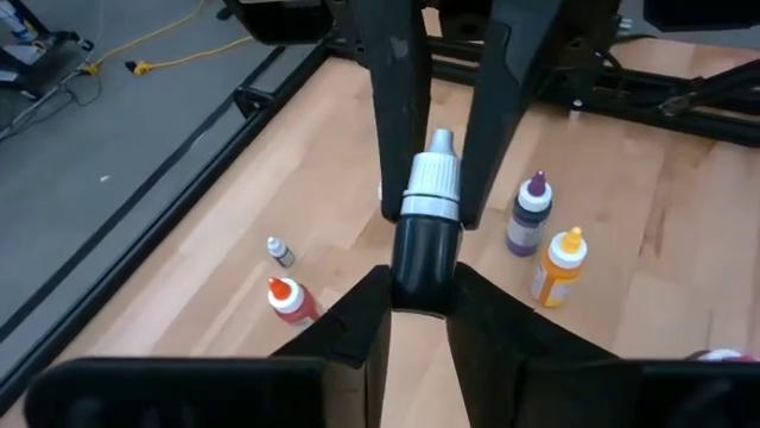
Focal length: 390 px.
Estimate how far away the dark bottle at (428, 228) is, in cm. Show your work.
Actual size ≈ 5.0 cm
Edge pixels: (417, 310), (443, 129)
Size in pixels = √((443 − 417)² + (310 − 129)²) = 183 px
Depth = focal length × actual size / size in pixels = 390 × 5.0 / 183 = 10.7 cm
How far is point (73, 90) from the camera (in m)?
2.510
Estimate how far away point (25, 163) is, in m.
2.158
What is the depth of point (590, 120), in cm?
49.5
